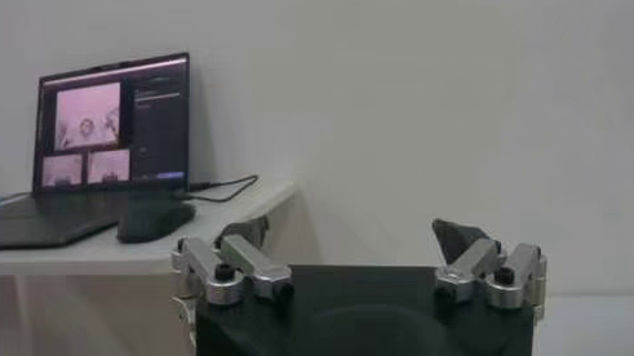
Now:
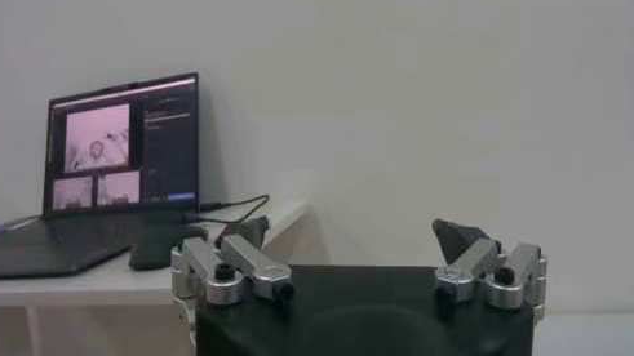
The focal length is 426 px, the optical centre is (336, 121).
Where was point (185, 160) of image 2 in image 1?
[175, 139]
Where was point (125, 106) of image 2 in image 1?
[116, 85]
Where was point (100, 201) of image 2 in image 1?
[89, 179]
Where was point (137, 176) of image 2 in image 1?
[127, 154]
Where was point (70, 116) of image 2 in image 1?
[60, 94]
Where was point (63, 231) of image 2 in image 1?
[52, 206]
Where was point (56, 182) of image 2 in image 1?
[45, 159]
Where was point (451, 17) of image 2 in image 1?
[441, 3]
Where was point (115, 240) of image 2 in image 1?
[104, 215]
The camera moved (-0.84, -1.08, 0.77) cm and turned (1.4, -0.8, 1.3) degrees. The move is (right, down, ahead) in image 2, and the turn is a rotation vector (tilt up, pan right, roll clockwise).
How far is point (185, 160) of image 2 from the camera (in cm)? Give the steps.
Match in image 1: (175, 139)
Lens distortion: small
Corrected for the turn = (175, 139) rotated by (-1.4, 0.8, -1.3) degrees = (182, 153)
Disparity in y = 153 - 160 = -7 px, too small to triangulate
Estimated depth: about 75.3 cm
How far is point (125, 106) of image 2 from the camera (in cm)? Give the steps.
Match in image 1: (116, 85)
Lens distortion: small
Corrected for the turn = (116, 85) rotated by (-1.4, 0.8, -1.3) degrees = (123, 101)
Disparity in y = 101 - 106 = -5 px, too small to triangulate
Estimated depth: about 80.9 cm
